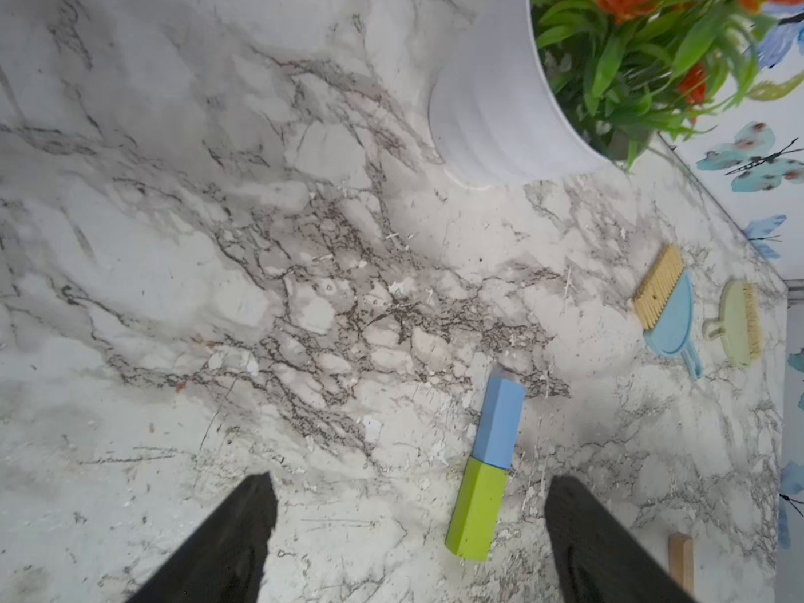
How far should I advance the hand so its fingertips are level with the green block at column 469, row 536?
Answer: Around 4.0 inches to go.
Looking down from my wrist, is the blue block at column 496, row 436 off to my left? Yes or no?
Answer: No
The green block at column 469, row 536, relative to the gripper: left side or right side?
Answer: The answer is right.
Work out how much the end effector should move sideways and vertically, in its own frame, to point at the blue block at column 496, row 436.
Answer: It's 2.6 inches to the right and 5.7 inches down.
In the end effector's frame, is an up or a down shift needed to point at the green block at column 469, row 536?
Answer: You'd move down.
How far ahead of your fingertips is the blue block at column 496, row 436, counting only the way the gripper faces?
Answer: I'd say 5.7 inches.
